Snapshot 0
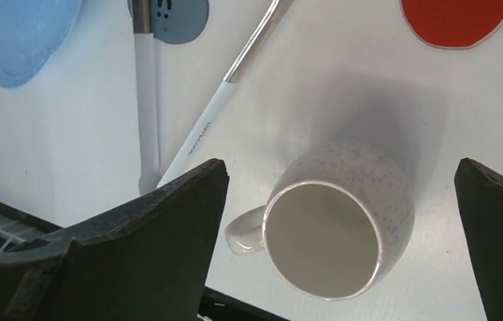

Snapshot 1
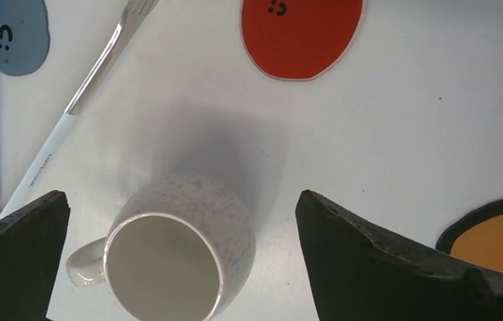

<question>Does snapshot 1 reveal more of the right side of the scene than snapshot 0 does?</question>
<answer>yes</answer>
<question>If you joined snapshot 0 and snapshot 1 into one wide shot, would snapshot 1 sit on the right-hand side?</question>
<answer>yes</answer>
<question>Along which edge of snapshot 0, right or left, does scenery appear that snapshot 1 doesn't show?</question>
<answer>left</answer>
